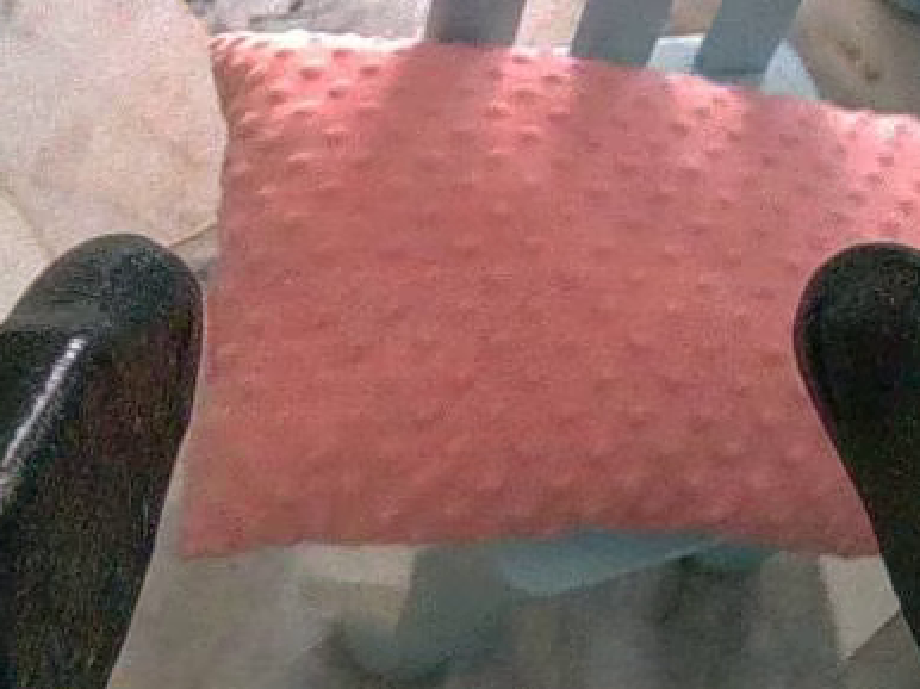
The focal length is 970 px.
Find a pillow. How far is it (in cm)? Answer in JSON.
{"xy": [628, 303], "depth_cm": 39.1}
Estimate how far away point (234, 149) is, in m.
0.429
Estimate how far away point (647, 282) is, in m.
0.397
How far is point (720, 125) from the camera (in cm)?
45.2
